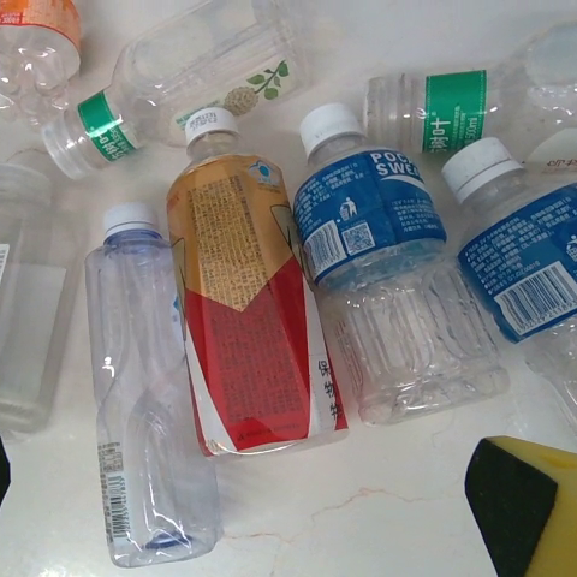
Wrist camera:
After rotating the image 180 degrees, would the white cap at [485, 161] be shown lower than the blue-labelled bottle at [409, 337]? yes
If the items were listed from top to bottom as they appear in the image, would the white cap at [485, 161] come after the blue-labelled bottle at [409, 337]? no
In image pixels, stepping by dx = x of the white cap at [485, 161] minus x of the orange-label bottle at [265, 391] moves you which way, right or left? right
Could the gripper sweep through the whole right half of the photo and hit the white cap at [485, 161]? yes
After a horizontal flip of the picture, which one should I tell a viewer is the rightmost, the blue-labelled bottle at [409, 337] or the orange-label bottle at [265, 391]? the orange-label bottle
